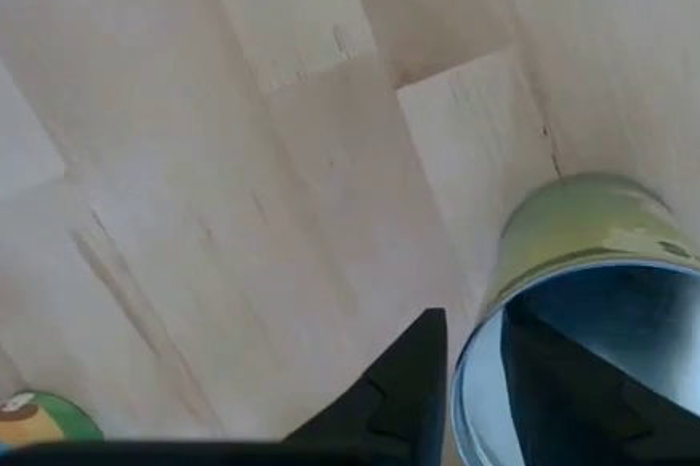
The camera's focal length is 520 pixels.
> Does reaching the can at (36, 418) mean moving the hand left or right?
left
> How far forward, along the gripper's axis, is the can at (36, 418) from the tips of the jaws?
108 mm
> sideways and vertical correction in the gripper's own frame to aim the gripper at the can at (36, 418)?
199 mm left, 114 mm down
